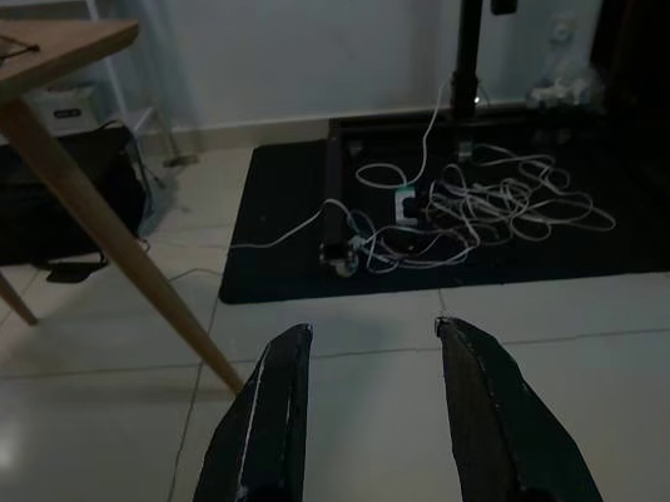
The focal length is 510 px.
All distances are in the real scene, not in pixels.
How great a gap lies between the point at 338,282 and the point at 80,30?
2.540ft

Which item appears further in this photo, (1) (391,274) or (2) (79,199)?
(1) (391,274)

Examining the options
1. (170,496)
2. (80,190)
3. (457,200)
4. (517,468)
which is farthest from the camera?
(457,200)

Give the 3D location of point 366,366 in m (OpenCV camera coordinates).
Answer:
(0.063, 0.235, 1.032)

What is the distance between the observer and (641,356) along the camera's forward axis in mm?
986

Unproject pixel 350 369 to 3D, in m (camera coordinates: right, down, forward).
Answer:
(0.030, 0.242, 1.030)

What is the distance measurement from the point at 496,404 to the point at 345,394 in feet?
3.08

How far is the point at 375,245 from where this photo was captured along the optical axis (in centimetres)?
132.9

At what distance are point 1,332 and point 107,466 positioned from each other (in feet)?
1.72

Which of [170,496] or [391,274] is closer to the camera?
[170,496]

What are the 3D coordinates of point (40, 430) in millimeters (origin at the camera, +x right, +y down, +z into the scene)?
(-577, 351, 987)

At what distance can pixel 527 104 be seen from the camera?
162.7cm

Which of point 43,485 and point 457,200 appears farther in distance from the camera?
point 457,200

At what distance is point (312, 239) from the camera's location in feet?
4.56

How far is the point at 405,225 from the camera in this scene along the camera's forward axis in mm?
1376

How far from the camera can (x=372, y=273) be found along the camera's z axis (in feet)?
4.11

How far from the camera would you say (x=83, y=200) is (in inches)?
27.36

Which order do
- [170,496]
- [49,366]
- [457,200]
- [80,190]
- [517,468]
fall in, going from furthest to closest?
1. [457,200]
2. [49,366]
3. [170,496]
4. [80,190]
5. [517,468]

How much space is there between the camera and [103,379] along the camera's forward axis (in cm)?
107.1

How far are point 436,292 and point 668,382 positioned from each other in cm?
48.1

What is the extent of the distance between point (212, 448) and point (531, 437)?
46mm

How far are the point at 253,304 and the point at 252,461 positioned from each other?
116.6 cm

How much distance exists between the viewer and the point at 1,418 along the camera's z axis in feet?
3.33
